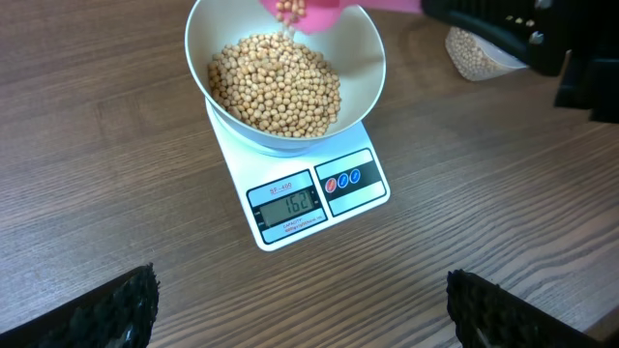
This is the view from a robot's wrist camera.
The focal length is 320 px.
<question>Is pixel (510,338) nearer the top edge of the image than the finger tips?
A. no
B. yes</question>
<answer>A.</answer>
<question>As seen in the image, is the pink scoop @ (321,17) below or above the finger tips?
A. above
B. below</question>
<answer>A.</answer>
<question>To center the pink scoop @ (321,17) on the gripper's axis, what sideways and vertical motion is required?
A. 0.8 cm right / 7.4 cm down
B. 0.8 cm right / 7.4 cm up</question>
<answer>B.</answer>
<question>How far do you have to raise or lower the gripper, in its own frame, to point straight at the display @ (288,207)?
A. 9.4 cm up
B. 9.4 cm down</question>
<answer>B.</answer>
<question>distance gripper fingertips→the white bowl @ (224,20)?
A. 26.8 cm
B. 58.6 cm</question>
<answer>A.</answer>
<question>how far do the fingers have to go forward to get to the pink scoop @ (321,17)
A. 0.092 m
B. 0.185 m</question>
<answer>B.</answer>
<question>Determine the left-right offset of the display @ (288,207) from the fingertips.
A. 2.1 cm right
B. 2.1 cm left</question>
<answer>B.</answer>
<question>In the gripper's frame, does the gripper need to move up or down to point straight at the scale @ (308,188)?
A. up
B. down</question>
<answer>B.</answer>
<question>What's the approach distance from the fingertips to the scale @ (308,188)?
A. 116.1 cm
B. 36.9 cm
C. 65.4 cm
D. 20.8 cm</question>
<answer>D.</answer>
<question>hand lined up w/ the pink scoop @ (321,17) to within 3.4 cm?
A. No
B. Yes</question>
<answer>A.</answer>
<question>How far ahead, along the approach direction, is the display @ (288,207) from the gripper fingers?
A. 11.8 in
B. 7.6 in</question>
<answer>B.</answer>
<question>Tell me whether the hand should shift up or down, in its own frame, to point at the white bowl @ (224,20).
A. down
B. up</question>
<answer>B.</answer>
